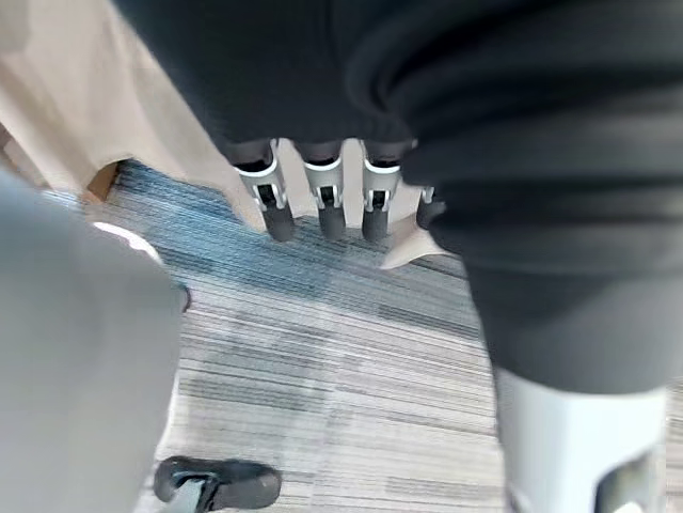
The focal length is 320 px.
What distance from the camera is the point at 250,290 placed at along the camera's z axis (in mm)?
559

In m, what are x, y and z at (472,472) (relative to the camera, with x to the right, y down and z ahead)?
(0.235, 0.399, 0.626)

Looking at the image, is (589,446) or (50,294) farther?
(50,294)

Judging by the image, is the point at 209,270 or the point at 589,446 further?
the point at 209,270

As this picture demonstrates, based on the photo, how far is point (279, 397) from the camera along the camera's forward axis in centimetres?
55.3

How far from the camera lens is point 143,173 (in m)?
0.531

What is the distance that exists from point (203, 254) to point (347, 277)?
25.3 centimetres

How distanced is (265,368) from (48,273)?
1.464ft

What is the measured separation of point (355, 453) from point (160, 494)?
1.010 ft

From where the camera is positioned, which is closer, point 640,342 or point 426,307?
point 640,342

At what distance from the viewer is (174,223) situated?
0.537m

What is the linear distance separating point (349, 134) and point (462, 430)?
0.684m

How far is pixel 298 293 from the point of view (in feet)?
1.902

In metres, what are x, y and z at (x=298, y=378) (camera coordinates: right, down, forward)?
(-0.091, 0.197, 0.565)

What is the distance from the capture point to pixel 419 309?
641 mm

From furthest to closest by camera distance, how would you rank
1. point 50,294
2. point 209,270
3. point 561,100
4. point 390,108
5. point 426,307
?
1. point 426,307
2. point 209,270
3. point 50,294
4. point 390,108
5. point 561,100

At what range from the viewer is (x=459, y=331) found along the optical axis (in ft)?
2.159

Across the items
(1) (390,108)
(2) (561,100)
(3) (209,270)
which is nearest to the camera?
(2) (561,100)

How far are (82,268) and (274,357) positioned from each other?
16.91 inches

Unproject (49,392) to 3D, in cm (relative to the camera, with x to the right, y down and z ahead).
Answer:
(-12.7, 5.3, 13.5)

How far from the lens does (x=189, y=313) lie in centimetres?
53.0

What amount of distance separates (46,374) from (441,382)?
0.612 meters

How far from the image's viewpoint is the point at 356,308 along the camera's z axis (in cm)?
60.7
